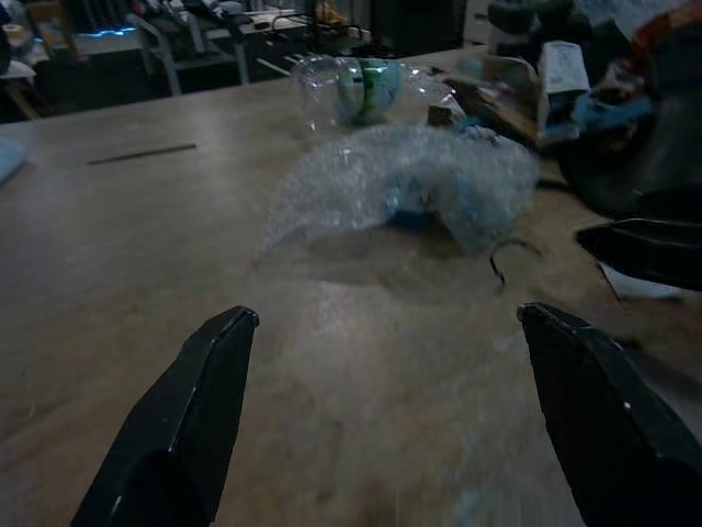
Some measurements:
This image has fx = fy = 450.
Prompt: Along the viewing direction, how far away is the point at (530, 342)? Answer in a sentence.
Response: It's about 4.1 in away.

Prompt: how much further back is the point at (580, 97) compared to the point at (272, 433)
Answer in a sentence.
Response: My estimate is 6.7 in.

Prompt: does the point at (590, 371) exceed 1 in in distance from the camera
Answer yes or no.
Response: Yes.

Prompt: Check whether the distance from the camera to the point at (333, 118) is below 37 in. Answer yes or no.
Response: Yes.

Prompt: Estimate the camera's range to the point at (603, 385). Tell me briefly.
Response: About 3.0 in.

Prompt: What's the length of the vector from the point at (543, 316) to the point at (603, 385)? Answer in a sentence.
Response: It comes to 1.0 in.

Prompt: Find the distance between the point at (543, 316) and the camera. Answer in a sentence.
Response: I'd estimate 3.9 in.

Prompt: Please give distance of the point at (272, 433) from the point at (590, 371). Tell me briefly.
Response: Somewhere around 4.6 in.

